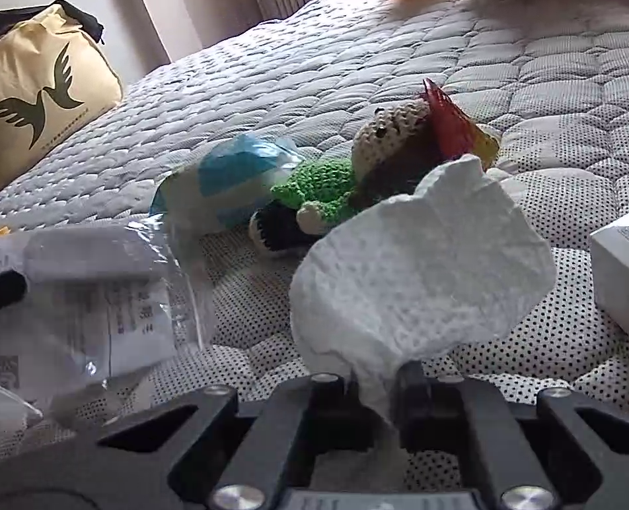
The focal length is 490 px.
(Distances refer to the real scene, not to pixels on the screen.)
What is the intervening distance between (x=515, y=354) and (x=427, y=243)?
7.8 centimetres

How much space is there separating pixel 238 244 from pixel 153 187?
241 millimetres

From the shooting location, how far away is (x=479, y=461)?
0.212 ft

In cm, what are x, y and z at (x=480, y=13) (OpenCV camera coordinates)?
(22.7, -34.6, 61.4)

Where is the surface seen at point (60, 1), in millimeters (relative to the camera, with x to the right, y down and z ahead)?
(-802, -749, 1212)

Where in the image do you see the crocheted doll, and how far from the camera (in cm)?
[382,166], 22.9 cm

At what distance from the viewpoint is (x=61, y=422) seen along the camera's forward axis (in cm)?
23.4

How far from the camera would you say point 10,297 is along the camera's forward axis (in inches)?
8.89

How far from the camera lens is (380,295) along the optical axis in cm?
11.1

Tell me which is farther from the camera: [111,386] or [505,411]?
[111,386]

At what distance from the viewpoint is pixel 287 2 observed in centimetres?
219.1

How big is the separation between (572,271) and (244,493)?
0.169 metres

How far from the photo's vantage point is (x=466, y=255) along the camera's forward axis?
113 millimetres

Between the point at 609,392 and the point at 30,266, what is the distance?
27.5 cm

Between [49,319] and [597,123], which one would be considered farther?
[597,123]

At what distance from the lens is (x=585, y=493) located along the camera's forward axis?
0.058m

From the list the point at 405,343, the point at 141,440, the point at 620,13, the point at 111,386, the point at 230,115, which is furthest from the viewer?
the point at 230,115

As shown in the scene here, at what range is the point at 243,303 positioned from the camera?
0.255 metres
